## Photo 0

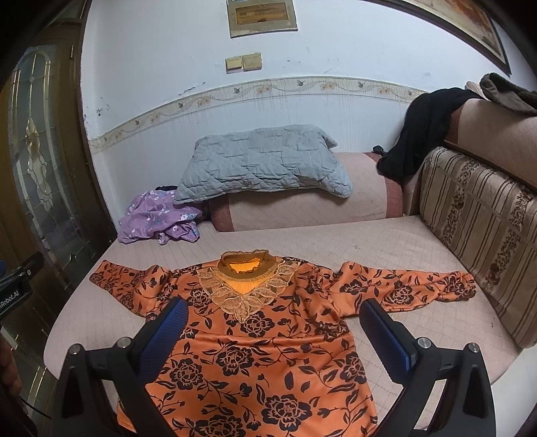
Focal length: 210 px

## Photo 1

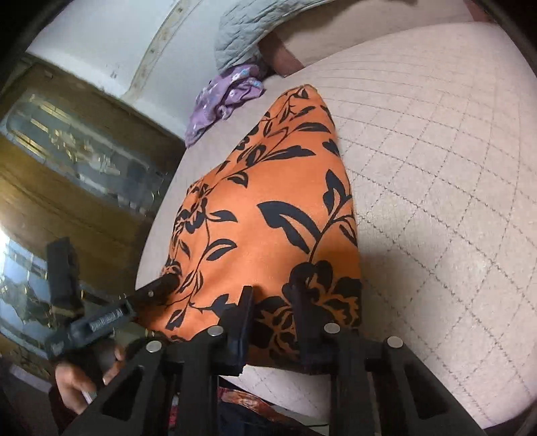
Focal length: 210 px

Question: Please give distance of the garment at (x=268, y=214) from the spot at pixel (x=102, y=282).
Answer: 105.6 centimetres

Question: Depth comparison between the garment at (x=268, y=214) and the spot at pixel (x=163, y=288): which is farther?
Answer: the spot at pixel (x=163, y=288)

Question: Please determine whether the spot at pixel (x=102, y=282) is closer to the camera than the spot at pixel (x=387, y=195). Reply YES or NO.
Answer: NO

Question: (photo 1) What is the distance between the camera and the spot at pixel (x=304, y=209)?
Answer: 13.7 centimetres

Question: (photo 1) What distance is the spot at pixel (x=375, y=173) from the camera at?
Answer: 16.6 centimetres

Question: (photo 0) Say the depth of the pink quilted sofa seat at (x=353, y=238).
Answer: 66.5 centimetres

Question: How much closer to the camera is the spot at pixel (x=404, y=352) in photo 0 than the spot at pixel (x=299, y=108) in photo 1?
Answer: 14.3 centimetres

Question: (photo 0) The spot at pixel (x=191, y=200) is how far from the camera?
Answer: 71.8 centimetres

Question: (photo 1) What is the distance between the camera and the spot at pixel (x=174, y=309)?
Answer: 15.2 centimetres

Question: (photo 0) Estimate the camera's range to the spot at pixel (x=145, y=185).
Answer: 104.5 centimetres

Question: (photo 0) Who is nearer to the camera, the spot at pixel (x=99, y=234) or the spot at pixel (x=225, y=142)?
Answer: the spot at pixel (x=225, y=142)

